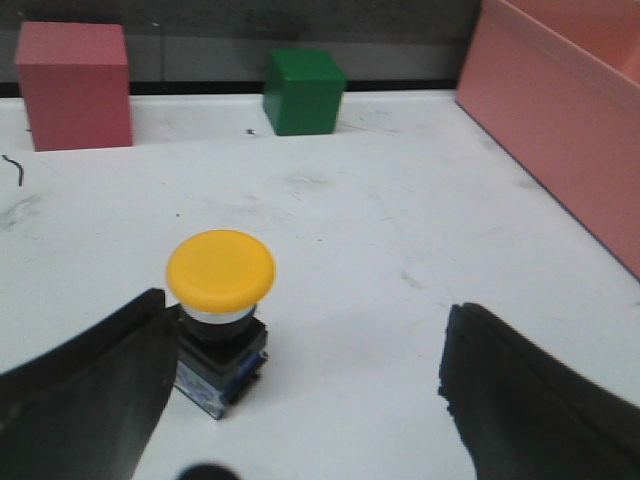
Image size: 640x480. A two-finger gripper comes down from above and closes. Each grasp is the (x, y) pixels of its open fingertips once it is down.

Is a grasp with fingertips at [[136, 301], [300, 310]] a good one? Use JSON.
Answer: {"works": true}

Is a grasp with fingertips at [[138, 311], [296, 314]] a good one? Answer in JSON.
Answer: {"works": true}

